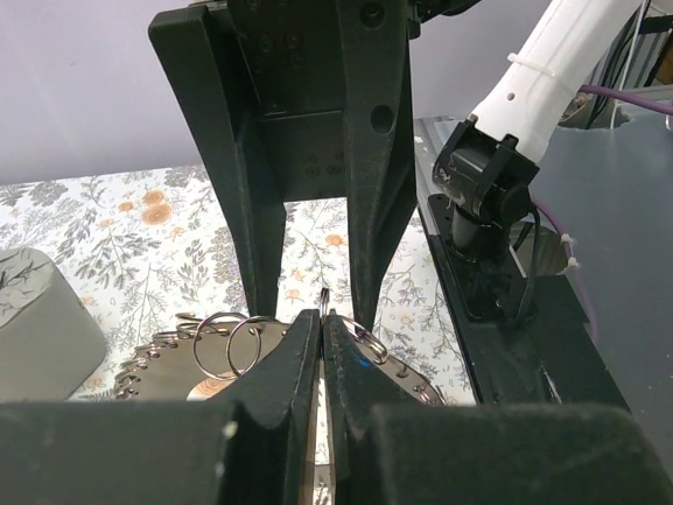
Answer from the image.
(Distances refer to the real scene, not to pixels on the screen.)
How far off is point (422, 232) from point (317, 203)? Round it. 0.14 metres
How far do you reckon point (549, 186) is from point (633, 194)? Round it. 0.10 metres
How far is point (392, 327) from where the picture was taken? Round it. 0.46 metres
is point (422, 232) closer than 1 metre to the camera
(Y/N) Y
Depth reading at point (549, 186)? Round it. 0.60 metres
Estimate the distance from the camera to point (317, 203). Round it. 0.61 metres
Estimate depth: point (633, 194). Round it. 0.58 metres
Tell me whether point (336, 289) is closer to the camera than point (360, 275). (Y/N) N
